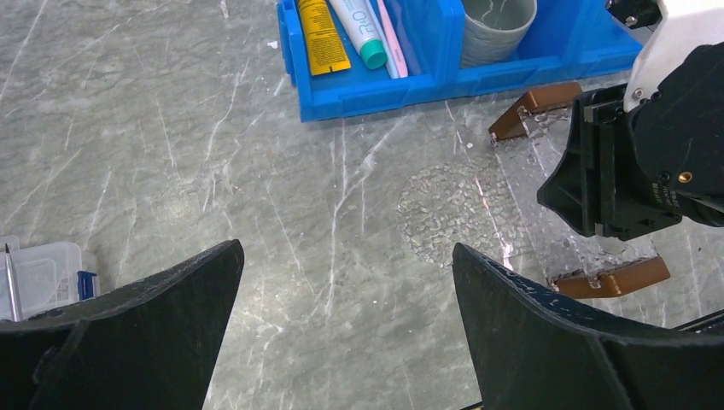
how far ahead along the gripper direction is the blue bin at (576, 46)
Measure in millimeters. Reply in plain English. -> Approx. 305 mm.
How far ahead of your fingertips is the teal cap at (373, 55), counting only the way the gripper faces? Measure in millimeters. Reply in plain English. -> About 311 mm, forward only.
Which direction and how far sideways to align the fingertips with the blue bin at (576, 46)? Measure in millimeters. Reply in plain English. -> 236 mm to the right.
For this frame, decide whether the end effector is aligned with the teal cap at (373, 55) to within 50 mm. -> no
